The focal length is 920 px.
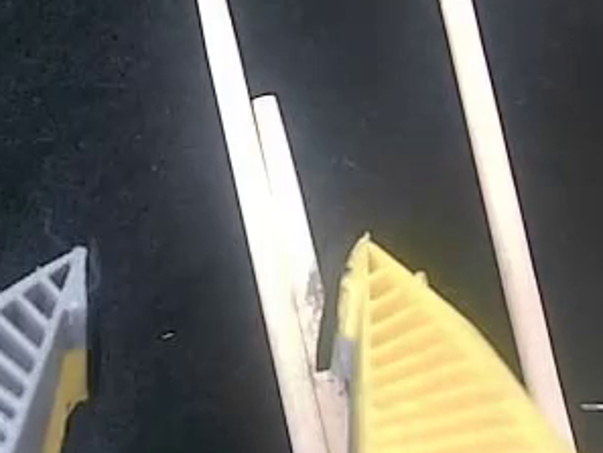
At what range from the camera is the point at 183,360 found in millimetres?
162

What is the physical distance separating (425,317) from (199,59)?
0.242 ft

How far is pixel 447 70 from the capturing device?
0.585 ft

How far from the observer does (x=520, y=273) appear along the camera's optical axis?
0.174 metres

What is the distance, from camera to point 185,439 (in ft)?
0.524

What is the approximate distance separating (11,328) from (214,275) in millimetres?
56

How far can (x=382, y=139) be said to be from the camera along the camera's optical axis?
0.571 ft

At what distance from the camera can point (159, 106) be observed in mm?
168

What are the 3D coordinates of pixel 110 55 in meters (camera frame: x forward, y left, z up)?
(0.168, 0.035, 0.032)

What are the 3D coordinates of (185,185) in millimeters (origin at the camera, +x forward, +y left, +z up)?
(167, 21, 7)

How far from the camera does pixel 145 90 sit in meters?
0.168

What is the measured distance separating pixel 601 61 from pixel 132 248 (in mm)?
96

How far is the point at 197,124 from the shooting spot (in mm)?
169

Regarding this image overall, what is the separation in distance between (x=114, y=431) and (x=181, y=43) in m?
0.071

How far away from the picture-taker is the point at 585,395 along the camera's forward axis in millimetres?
172

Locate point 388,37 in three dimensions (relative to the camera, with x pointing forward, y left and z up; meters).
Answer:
(0.177, -0.017, 0.036)

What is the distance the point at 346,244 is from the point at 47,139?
5.8cm

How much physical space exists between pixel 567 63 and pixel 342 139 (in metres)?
0.046
